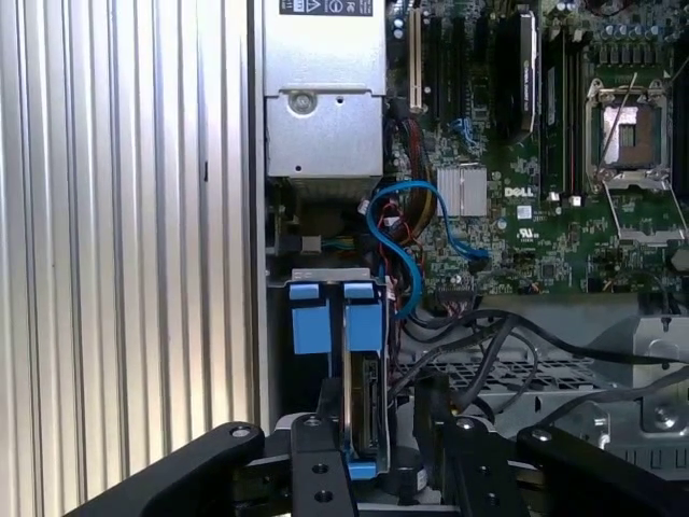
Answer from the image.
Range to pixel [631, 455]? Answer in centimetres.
It's about 31.5 centimetres away.
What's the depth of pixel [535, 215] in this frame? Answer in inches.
Its depth is about 15.4 inches.
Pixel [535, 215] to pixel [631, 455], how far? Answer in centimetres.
Straight line: 20.5 centimetres.
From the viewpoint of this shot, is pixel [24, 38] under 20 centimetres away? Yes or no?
No.
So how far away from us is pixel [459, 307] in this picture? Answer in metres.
Roughly 0.384 metres from the viewpoint.
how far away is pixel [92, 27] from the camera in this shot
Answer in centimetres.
It's 37.1 centimetres away.
